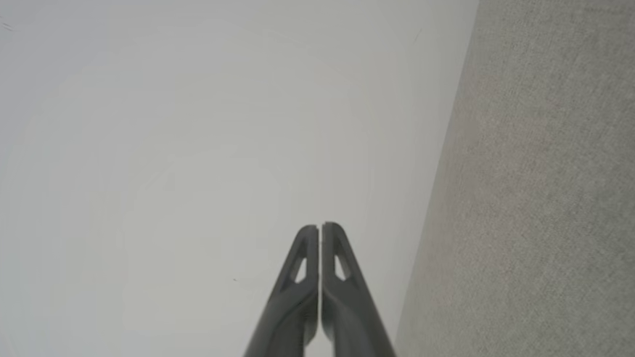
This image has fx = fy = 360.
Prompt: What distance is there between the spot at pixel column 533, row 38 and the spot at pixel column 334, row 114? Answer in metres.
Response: That's roughly 0.31m.

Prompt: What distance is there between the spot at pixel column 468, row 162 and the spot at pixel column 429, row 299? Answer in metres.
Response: That's roughly 0.19m.

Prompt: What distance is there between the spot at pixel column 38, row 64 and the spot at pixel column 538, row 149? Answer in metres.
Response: That's roughly 0.58m.

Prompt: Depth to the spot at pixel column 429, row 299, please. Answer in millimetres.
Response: It's 441mm away.

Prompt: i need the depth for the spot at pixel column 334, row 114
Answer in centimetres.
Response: I'd estimate 52cm.

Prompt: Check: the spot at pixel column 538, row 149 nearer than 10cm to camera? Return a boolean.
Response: false

